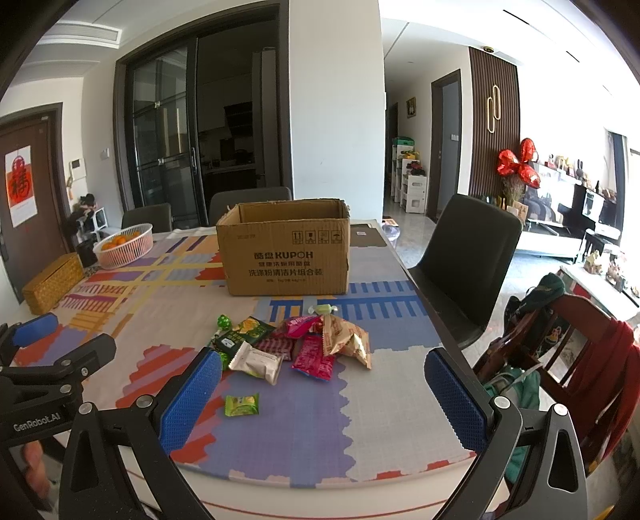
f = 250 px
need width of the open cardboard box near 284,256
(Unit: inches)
Around 9 inches, I'd say.
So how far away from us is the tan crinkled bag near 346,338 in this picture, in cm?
That's 30 centimeters.
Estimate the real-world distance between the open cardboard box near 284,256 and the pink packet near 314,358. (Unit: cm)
Close to 18 centimeters.
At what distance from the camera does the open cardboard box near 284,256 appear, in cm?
That's 42 centimeters.
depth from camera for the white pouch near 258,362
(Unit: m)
About 0.29 meters from the camera.
